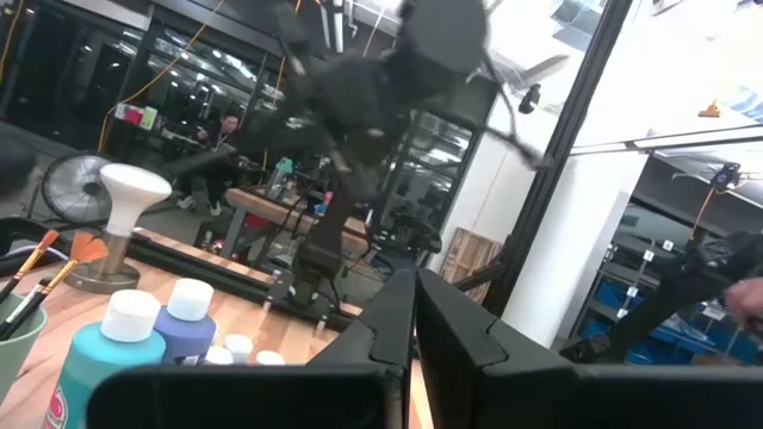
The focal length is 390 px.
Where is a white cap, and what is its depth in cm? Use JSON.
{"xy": [134, 309], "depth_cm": 24.6}
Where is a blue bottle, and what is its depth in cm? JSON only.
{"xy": [117, 344], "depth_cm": 24.2}
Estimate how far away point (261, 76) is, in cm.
377.0
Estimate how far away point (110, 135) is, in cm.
353.8
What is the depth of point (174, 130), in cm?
364.6
